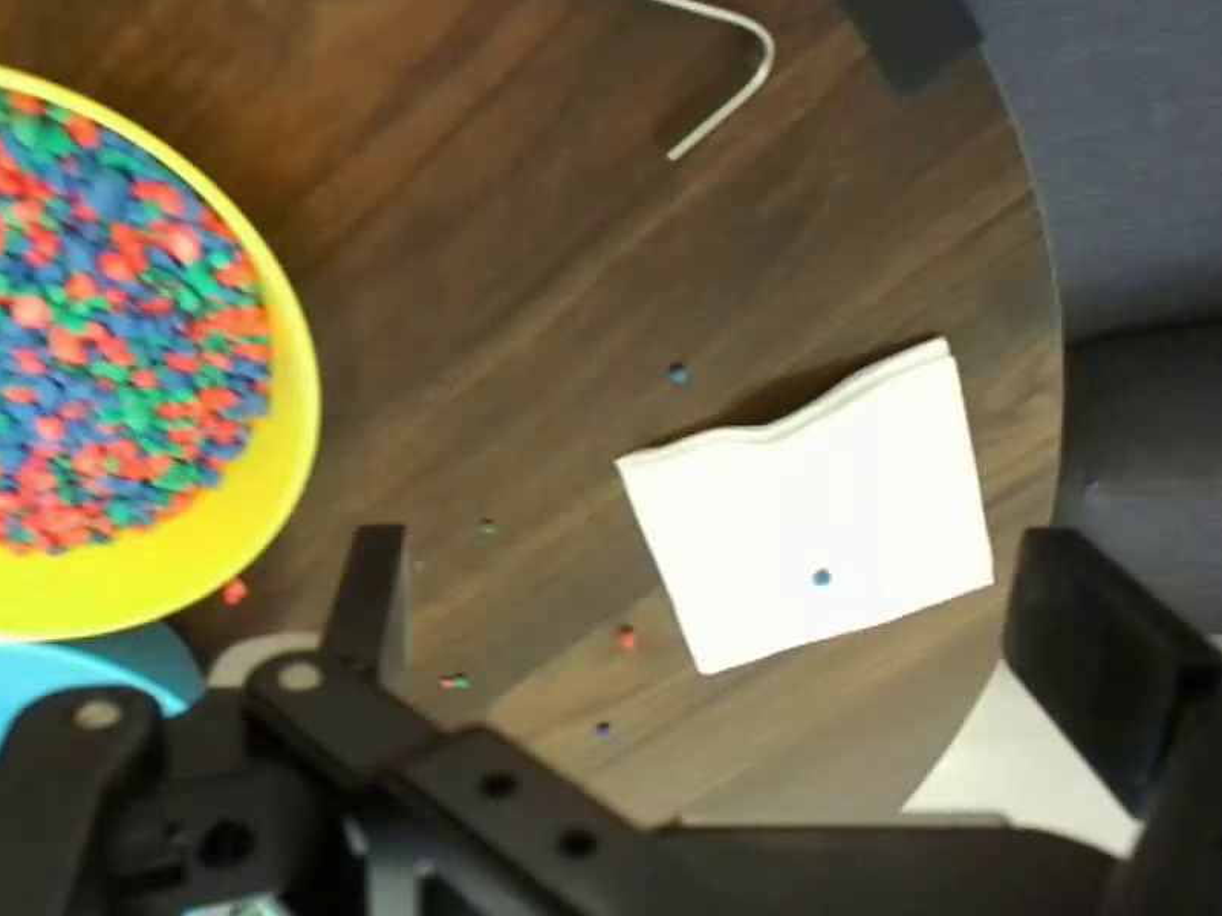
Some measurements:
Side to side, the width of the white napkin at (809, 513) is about 121 mm.
